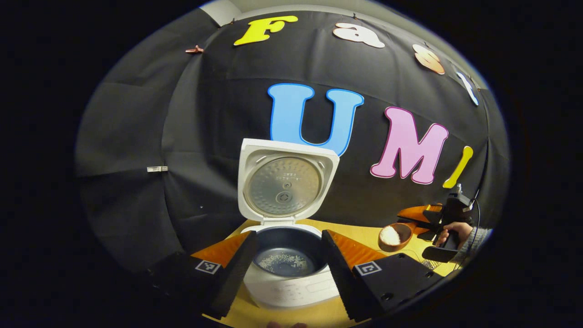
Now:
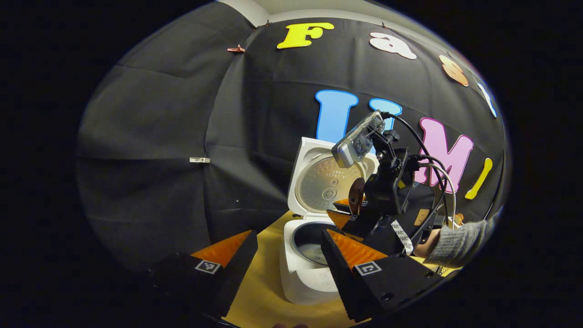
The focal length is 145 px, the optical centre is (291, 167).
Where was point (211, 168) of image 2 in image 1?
[170, 176]
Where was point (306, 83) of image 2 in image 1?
[258, 78]
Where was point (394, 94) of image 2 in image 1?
[355, 83]
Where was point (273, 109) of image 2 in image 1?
[225, 109]
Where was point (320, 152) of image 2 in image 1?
[265, 154]
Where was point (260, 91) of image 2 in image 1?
[213, 91]
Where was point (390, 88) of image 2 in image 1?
[351, 77]
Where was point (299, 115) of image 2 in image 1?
[252, 113]
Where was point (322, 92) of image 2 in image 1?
[274, 86]
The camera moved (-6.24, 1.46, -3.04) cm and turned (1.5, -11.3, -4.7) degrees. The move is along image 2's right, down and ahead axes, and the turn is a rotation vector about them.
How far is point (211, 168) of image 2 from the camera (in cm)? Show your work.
Same point in image 1: (170, 176)
Lens distortion: too large to triangulate
Depth by eye ≈ 63.3 cm
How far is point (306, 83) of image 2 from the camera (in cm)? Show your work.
Same point in image 1: (258, 78)
Lens distortion: too large to triangulate
Depth by eye ≈ 50.3 cm
